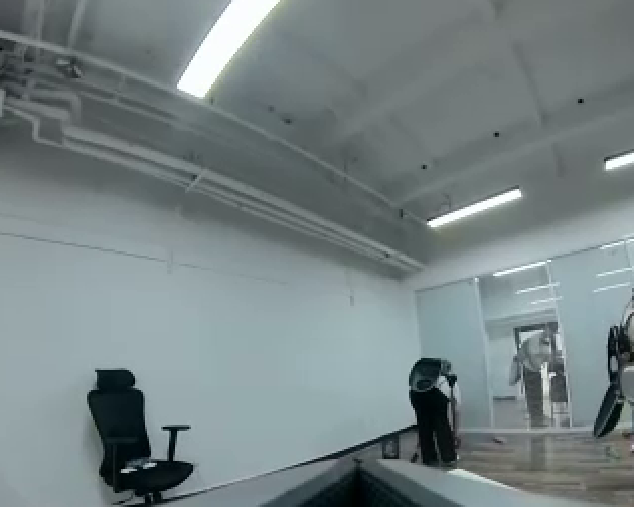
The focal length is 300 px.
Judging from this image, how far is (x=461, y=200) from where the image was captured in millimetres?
4453

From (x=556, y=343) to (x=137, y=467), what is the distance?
4.711 metres

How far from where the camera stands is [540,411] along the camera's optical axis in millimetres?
3035

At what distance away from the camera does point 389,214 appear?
14.352ft

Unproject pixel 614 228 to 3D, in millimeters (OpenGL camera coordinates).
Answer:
(3794, 529, -2935)

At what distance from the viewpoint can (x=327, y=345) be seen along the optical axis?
11.736 feet

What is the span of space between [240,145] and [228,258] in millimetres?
1086

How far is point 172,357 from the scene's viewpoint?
2.370 meters

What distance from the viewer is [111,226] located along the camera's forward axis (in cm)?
238.4

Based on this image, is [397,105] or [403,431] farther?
[403,431]

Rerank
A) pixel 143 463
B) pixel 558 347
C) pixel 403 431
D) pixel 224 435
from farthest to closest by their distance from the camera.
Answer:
1. pixel 403 431
2. pixel 558 347
3. pixel 224 435
4. pixel 143 463

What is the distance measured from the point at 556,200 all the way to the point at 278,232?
381.9 centimetres

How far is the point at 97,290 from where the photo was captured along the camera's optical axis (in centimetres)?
215.2

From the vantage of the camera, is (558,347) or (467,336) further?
(467,336)

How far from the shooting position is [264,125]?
322.3 centimetres

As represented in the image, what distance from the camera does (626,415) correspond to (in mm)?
2153

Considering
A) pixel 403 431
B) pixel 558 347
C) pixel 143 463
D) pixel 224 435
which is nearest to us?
pixel 143 463

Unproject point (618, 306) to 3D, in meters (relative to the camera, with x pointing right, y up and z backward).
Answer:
(3.697, -0.477, -2.671)

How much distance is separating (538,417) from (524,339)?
1.121 meters

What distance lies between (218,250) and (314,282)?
1.273 meters

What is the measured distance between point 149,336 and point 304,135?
2586 mm

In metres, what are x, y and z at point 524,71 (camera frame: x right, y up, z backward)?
(1.956, 1.920, -2.506)

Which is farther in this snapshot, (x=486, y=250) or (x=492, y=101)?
(x=486, y=250)
